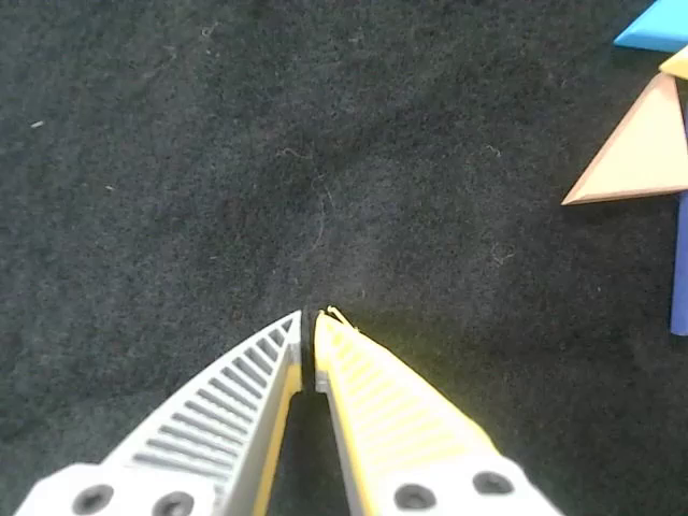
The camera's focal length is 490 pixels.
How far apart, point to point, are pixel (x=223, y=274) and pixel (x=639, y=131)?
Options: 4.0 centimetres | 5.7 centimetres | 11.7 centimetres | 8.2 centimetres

11.7 centimetres

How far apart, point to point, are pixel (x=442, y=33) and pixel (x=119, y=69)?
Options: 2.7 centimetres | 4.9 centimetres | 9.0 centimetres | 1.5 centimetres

9.0 centimetres

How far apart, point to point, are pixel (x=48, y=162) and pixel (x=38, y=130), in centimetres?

1.0 centimetres

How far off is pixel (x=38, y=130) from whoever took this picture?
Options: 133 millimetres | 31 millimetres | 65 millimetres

133 millimetres

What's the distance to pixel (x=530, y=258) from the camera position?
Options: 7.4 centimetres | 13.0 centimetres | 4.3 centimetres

13.0 centimetres

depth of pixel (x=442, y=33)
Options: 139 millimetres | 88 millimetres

139 millimetres

